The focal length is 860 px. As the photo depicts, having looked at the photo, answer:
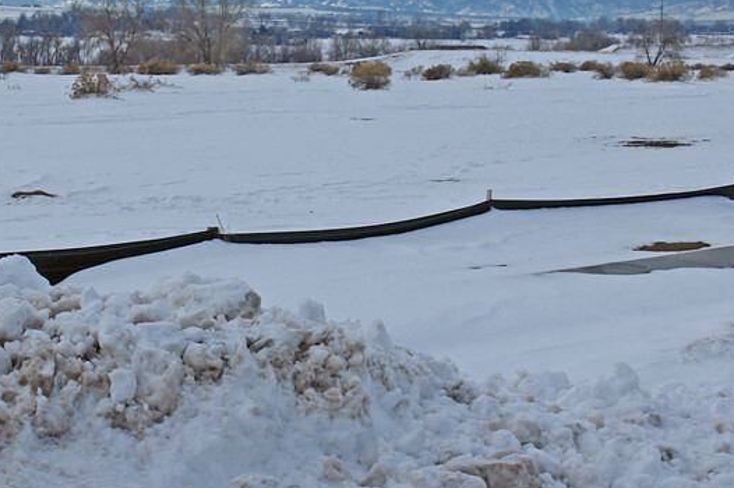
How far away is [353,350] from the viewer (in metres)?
4.14

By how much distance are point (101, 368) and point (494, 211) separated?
6824mm

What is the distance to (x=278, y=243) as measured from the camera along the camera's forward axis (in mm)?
8265

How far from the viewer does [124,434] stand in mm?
3595

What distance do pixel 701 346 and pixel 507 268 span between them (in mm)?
2517

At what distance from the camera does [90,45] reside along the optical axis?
157ft

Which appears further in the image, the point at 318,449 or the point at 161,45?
the point at 161,45

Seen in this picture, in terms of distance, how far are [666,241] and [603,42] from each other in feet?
233

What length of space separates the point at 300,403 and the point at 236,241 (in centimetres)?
453

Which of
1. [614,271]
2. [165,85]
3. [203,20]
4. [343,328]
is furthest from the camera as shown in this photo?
[203,20]

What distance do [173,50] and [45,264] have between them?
41108 millimetres

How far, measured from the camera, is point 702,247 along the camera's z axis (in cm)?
931

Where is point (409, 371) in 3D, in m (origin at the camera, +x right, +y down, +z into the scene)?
(0.21, 0.63, 4.35)

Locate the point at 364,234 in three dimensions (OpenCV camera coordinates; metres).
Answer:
(-0.03, -0.09, 8.71)

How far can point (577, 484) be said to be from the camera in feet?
12.1

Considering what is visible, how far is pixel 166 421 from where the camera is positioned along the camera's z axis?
364 centimetres

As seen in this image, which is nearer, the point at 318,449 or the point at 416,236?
the point at 318,449

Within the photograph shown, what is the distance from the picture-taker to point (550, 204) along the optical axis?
10.3 meters

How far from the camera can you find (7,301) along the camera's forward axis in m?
3.99

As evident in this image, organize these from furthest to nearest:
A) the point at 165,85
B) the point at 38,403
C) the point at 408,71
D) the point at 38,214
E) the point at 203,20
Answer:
the point at 203,20 → the point at 408,71 → the point at 165,85 → the point at 38,214 → the point at 38,403

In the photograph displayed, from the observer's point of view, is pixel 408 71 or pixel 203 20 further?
pixel 203 20

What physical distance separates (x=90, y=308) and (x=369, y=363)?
54.3 inches

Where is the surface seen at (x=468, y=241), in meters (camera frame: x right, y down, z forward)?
(1.04, -0.03, 9.07)
